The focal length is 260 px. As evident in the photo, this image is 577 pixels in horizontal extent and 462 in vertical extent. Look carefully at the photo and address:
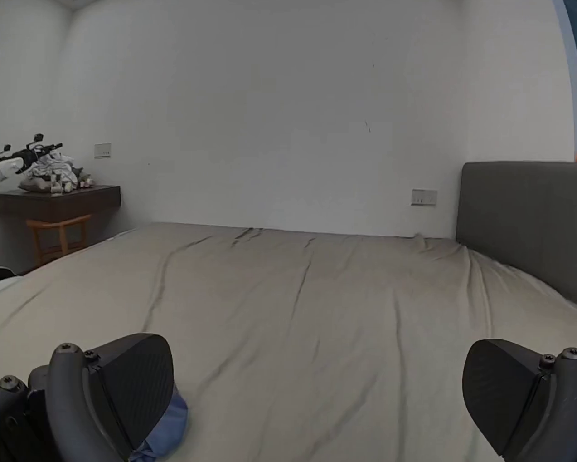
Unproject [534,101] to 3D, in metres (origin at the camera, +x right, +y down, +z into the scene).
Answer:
(1.104, -0.573, 0.693)

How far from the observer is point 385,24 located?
117.4 centimetres

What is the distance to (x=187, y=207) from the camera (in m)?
1.545

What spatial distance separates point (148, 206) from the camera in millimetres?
1567

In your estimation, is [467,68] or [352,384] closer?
[352,384]

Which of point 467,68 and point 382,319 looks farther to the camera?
point 467,68

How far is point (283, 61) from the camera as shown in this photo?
129.4 centimetres

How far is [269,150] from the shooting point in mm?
1428

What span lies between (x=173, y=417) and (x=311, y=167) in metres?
1.332

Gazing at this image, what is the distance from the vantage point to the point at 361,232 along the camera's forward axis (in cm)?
150.4

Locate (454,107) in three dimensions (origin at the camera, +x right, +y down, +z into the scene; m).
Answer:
(1.029, -0.768, 1.261)

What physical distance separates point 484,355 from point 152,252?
3.927 ft

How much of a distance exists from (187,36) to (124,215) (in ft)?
4.171

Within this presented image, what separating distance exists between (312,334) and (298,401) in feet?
0.687

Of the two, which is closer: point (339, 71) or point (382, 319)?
point (382, 319)

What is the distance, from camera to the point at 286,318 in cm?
64.8

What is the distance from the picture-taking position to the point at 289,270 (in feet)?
3.180

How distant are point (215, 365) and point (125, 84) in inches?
72.55

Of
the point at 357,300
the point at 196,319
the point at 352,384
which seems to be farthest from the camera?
the point at 357,300

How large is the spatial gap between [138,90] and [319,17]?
1262mm

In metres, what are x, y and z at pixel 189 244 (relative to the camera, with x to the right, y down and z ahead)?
(-0.476, 0.071, 1.188)

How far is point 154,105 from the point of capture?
140.4 centimetres

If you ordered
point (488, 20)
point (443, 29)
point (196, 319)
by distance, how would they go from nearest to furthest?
point (196, 319)
point (488, 20)
point (443, 29)
